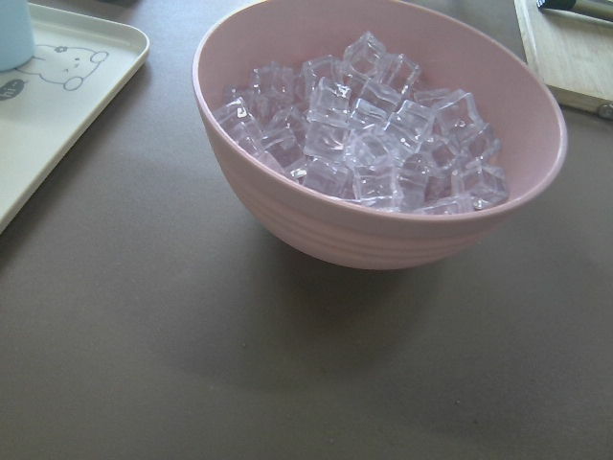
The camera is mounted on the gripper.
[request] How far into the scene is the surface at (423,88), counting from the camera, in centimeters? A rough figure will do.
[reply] 31 centimeters
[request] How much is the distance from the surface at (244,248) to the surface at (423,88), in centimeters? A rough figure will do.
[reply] 16 centimeters
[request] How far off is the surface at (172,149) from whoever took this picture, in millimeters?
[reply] 326 millimeters
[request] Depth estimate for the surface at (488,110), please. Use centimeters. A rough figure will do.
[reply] 28 centimeters
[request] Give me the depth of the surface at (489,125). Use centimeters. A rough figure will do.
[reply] 28 centimeters
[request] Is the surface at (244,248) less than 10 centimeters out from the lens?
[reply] No
